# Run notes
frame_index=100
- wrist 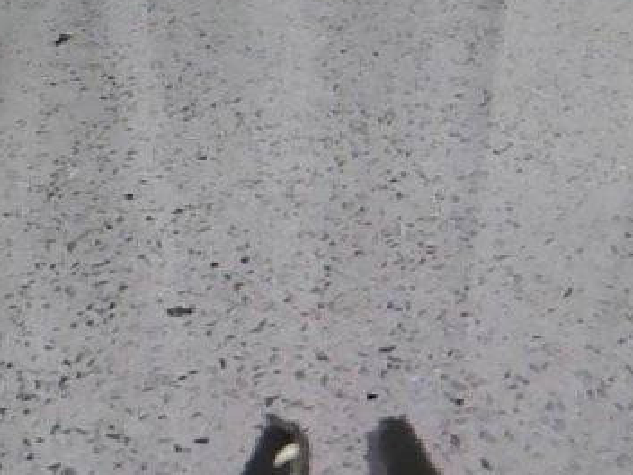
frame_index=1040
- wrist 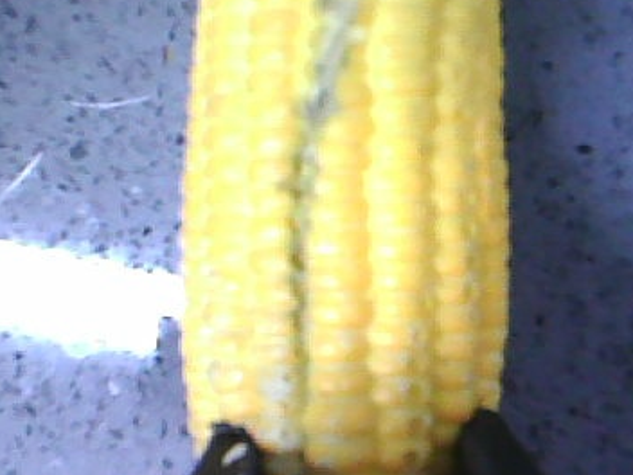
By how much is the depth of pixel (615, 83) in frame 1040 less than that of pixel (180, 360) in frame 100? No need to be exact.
3cm

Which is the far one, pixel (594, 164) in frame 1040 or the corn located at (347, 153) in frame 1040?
pixel (594, 164) in frame 1040

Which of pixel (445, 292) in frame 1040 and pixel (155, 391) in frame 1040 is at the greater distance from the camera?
pixel (155, 391) in frame 1040

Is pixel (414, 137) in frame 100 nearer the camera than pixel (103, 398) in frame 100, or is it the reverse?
pixel (103, 398) in frame 100

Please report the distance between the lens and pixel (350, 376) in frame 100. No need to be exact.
18cm

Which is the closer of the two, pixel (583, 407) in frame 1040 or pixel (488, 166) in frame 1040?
pixel (488, 166) in frame 1040

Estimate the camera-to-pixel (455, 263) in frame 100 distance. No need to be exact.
21cm

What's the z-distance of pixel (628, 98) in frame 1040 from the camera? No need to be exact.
16cm

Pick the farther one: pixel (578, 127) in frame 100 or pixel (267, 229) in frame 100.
pixel (578, 127) in frame 100

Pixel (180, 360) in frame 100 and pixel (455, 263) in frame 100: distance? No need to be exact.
7cm

